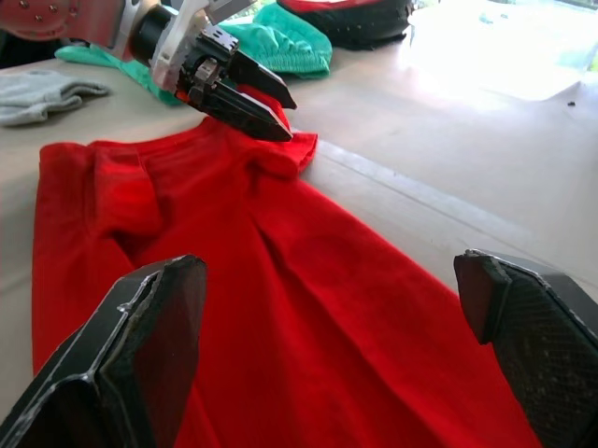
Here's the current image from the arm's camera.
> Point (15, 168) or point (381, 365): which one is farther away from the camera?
Point (15, 168)
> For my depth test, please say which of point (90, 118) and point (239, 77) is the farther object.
Point (90, 118)
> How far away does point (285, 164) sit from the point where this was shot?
About 26.6 cm
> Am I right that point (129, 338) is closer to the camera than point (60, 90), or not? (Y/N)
Y
